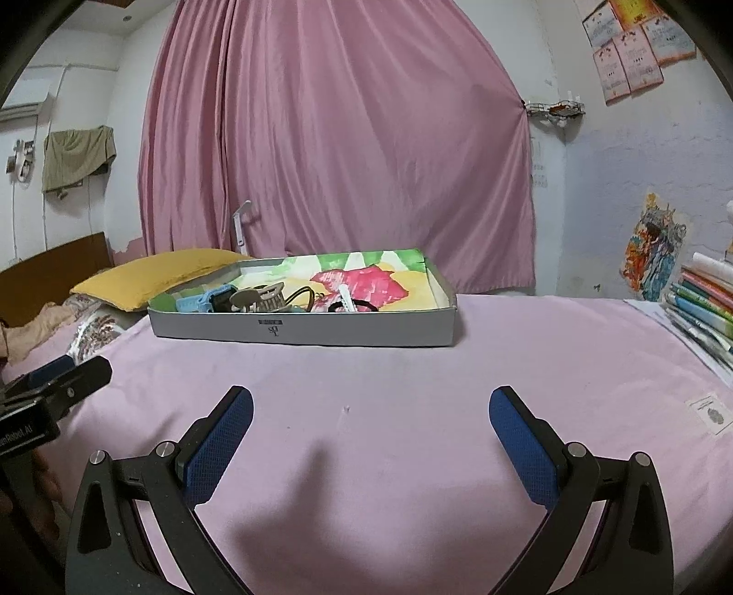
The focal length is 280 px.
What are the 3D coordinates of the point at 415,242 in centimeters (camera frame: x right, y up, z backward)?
(22.6, 31.9, -132.5)

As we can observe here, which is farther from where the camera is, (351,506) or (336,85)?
(336,85)

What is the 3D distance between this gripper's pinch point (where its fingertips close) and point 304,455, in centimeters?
5.9

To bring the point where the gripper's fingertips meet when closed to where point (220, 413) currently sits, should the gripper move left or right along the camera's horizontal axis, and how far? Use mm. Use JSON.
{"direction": "left", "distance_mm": 52}

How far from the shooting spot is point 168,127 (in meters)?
1.199

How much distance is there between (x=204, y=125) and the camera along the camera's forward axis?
3.816 feet

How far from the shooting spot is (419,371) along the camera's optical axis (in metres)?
0.212

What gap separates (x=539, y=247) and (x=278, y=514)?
1541 millimetres

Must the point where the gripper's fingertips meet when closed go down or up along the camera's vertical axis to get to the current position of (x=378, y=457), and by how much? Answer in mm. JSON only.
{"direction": "down", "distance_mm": 45}

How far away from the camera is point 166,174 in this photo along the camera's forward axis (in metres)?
1.339

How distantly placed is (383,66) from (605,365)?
4.853ft

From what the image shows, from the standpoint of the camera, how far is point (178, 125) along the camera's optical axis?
1.192m

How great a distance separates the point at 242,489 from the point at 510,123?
155.1cm

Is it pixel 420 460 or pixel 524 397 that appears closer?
pixel 420 460

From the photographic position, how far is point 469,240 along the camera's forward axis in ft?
4.210

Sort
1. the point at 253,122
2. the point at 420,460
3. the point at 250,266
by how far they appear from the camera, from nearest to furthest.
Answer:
the point at 420,460, the point at 250,266, the point at 253,122

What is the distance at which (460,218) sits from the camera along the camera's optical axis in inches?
48.99

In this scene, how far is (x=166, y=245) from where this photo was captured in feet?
5.120

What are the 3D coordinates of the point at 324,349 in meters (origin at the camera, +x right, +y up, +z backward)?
(-0.039, -0.036, -0.246)

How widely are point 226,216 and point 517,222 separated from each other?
1547 mm

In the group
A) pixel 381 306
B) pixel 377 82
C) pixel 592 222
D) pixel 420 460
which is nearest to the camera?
pixel 420 460

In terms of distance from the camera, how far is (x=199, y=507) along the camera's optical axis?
96mm

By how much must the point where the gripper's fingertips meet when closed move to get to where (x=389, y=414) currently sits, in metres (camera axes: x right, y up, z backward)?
(0.012, -0.031, -0.041)

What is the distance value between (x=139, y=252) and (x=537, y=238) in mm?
2736

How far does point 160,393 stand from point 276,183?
4.565 ft

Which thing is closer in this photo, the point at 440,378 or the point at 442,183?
the point at 440,378

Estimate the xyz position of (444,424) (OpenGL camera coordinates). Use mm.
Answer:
(47, -71, -159)
